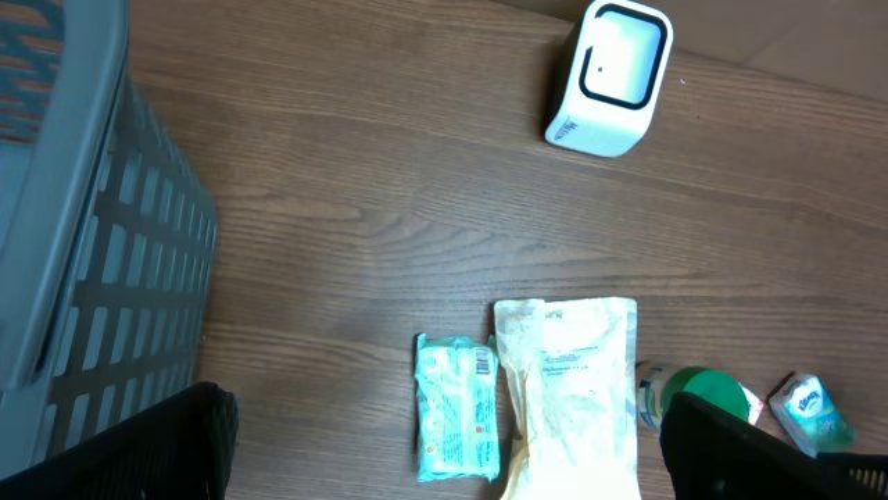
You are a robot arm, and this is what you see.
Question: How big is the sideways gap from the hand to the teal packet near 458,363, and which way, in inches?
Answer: Compared with the fingertips, the teal packet near 458,363 sits off to the side by 0.4 in to the right.

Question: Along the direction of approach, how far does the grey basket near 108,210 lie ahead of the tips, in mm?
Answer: In the gripper's forward direction, the gap from the tips to the grey basket near 108,210 measures 103 mm.

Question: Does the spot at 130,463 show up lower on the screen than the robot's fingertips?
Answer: Yes.

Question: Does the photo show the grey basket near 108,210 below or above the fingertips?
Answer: In the photo, the grey basket near 108,210 is above the fingertips.

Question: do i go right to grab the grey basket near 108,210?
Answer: No

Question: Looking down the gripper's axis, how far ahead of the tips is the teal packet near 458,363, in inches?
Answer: Projected onto the approach axis, the distance from the fingertips to the teal packet near 458,363 comes to 9.7 in.

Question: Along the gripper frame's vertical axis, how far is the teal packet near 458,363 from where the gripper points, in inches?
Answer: The up/down offset of the teal packet near 458,363 from the tool axis, in gripper coordinates, is 7.7 in down.

